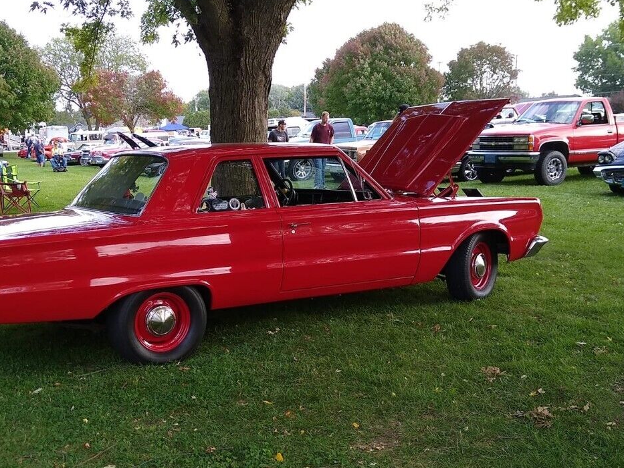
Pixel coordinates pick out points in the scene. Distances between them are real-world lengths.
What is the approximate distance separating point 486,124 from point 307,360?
3.08 meters

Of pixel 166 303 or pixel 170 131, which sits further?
pixel 170 131

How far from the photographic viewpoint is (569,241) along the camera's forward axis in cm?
992

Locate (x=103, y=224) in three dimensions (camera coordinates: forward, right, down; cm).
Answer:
(483, -143, -6)

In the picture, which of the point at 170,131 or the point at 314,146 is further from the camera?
the point at 170,131

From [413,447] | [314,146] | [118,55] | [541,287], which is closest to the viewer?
[413,447]

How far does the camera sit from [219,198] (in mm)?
5427

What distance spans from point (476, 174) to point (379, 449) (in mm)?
13955

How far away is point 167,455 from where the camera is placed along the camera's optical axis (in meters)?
3.71

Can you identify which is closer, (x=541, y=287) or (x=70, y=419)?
(x=70, y=419)

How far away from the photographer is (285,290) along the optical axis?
5537mm

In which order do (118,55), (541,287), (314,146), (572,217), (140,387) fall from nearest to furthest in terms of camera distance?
(140,387), (314,146), (541,287), (572,217), (118,55)

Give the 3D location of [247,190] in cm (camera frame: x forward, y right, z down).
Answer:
(563, -51, -34)

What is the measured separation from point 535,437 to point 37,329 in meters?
3.98

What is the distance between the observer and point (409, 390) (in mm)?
4630

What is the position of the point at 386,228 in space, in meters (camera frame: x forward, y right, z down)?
(5.97, 0.61, -0.04)

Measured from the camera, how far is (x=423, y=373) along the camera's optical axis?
4.94m

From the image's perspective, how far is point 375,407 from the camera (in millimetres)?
4388

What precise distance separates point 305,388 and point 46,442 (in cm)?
167

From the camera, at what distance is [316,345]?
5.53m

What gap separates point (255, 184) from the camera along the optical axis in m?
5.63

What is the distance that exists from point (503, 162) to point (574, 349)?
11345 mm

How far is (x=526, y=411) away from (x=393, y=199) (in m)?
2.35
